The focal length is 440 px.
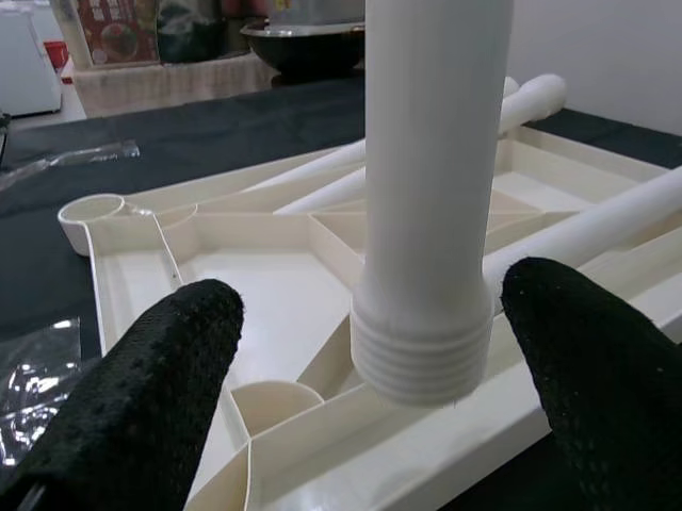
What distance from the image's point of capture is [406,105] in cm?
9.5

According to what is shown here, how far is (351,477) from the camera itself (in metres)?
0.162

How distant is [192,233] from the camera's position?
0.358m

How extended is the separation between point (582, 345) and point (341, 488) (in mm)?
117

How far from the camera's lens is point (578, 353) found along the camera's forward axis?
0.076m

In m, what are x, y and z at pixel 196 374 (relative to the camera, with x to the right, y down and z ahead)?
(-0.026, 0.021, 0.077)

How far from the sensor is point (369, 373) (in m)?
0.129

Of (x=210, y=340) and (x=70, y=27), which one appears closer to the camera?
(x=210, y=340)

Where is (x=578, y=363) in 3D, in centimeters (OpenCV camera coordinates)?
(4.1, 1.9, 7.5)

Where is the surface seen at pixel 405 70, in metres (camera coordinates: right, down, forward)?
(0.013, -0.039, 0.092)

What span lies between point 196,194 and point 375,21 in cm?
35.7

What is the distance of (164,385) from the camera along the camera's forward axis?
66 mm

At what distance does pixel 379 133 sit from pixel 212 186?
35.4cm

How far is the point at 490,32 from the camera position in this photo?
89mm

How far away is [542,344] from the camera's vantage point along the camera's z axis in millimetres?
85

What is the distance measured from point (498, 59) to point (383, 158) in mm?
32

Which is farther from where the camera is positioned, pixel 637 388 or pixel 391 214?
pixel 391 214

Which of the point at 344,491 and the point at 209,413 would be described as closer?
the point at 209,413

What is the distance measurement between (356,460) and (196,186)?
32.8 centimetres

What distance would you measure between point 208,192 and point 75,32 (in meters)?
0.982

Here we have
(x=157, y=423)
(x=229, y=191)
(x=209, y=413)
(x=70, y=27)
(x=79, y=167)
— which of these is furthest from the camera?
(x=70, y=27)

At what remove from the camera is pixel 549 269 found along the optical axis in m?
0.091

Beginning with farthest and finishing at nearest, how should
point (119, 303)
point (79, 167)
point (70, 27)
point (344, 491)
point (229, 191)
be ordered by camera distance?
point (70, 27)
point (79, 167)
point (229, 191)
point (119, 303)
point (344, 491)
